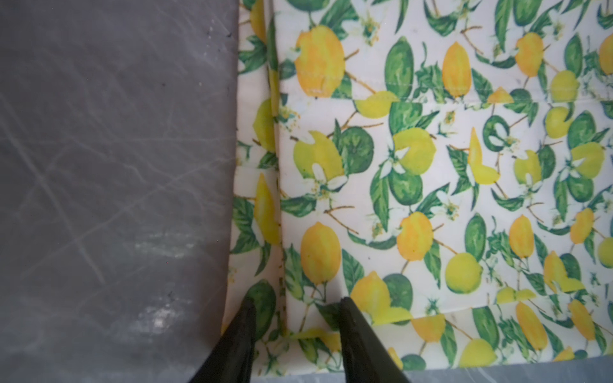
Operator: Is the arm lined up on the cloth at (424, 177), give or take 48 mm? Format: JSON
Robot: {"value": false}
Operator: how much further forward from the fingertips to the cloth
[millimeters] A rough figure will do. Format: JSON
Robot: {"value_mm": 38}
